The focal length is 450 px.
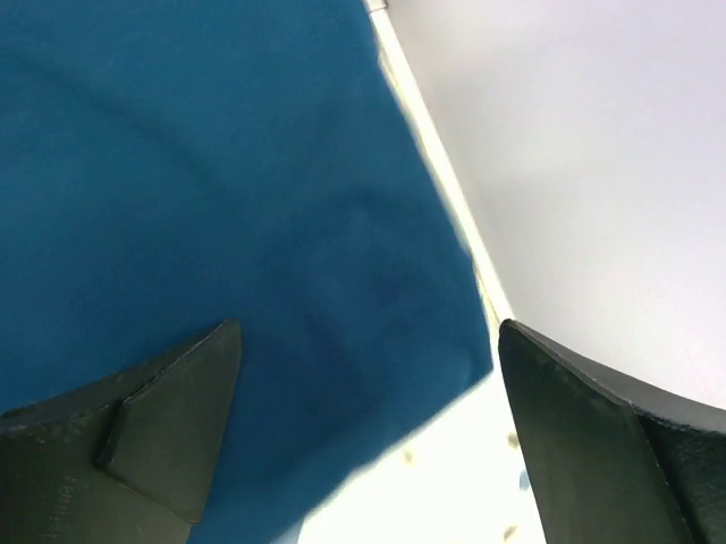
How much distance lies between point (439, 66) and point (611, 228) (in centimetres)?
12.5

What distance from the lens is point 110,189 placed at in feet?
0.487

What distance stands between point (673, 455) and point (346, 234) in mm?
144

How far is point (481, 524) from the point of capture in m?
0.248

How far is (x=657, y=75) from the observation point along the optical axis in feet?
0.556

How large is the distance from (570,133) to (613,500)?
17.4 cm

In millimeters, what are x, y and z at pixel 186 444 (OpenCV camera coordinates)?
(-45, 40, 107)

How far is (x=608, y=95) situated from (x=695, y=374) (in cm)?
14.1

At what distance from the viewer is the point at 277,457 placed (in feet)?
0.562

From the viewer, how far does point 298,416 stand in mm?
177

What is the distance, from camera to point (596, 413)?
85 millimetres

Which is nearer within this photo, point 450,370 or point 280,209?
point 280,209

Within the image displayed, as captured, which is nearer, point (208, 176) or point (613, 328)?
point (208, 176)

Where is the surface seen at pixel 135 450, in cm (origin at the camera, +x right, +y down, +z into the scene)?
(-4.5, 3.3, 8.4)

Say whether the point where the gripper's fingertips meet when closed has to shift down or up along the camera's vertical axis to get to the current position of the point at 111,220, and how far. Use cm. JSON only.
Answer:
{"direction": "up", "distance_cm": 3.8}

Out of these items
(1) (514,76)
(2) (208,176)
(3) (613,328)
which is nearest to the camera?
(2) (208,176)

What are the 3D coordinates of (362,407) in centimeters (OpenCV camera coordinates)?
(-0.4, 5.5, 19.1)

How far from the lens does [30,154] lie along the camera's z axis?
138 millimetres

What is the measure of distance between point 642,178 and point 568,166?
0.112 ft

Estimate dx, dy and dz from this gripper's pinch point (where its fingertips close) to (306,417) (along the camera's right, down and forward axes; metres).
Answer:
(-0.025, 0.038, 0.029)

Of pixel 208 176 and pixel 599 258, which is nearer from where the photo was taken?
pixel 208 176

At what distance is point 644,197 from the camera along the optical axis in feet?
0.641

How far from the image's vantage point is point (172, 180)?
6.18 inches

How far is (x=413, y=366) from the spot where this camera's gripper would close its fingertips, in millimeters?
64

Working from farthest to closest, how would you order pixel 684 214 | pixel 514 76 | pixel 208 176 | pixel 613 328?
pixel 613 328 → pixel 514 76 → pixel 684 214 → pixel 208 176

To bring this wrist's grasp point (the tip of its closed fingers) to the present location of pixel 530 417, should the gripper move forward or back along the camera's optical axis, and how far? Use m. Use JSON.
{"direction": "back", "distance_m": 0.029}

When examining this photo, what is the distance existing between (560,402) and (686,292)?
0.471 ft
